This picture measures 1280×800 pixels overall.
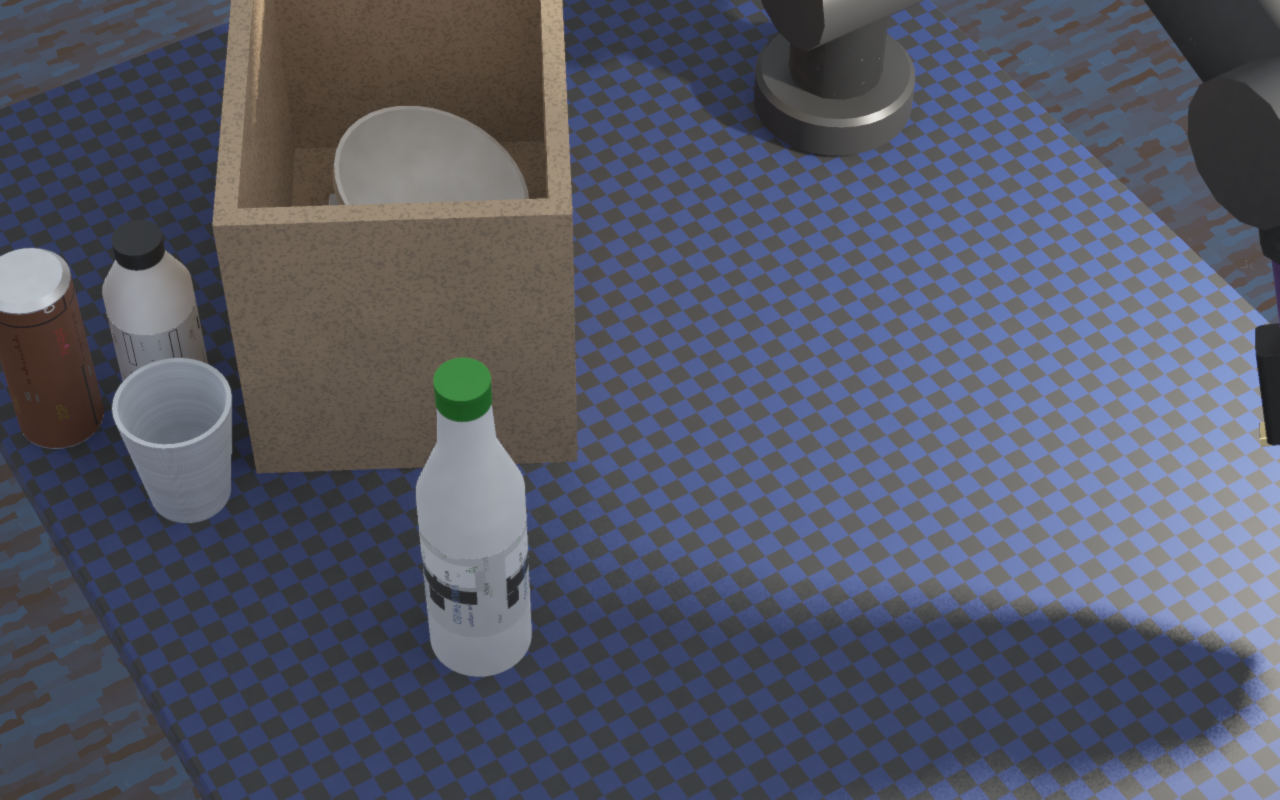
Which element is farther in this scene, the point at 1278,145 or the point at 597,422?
the point at 597,422

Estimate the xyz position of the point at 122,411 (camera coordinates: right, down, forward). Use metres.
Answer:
(-0.308, 0.007, 1.469)

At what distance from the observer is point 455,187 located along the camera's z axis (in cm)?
167.4

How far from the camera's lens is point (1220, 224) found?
282.5 cm

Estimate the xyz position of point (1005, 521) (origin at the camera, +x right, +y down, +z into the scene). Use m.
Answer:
(0.225, 0.075, 1.516)

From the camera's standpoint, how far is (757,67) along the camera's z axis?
1.73 metres

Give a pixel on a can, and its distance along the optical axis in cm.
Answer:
(46, 351), 147.5 cm

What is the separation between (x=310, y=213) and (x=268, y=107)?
206 mm

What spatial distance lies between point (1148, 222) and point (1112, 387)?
0.15 meters

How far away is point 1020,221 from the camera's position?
168.3cm

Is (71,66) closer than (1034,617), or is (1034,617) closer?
(1034,617)

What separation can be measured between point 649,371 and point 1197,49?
17.33 inches

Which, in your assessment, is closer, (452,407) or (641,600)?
(452,407)

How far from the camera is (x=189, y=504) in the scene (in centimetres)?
149.3

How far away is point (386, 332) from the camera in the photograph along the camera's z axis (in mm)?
1443

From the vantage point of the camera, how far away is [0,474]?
257.7 centimetres

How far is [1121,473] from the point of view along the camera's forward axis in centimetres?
154.1

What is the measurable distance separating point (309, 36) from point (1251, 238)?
1486 millimetres
